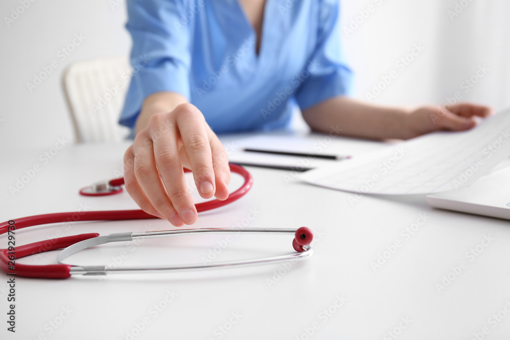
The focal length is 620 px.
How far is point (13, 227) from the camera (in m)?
0.590
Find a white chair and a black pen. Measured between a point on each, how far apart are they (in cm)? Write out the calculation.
White chair: at (98, 98), depth ≈ 126.8 cm
Black pen: at (297, 154), depth ≈ 83.8 cm
Offset across the image ≈ 40.0 cm
Depth offset = 126.8 - 83.8 = 43.0 cm
Distance = √(offset across the image² + depth offset²) = √(40.0² + 43.0²) = 58.7 cm
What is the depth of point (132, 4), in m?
0.914
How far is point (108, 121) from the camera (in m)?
1.310
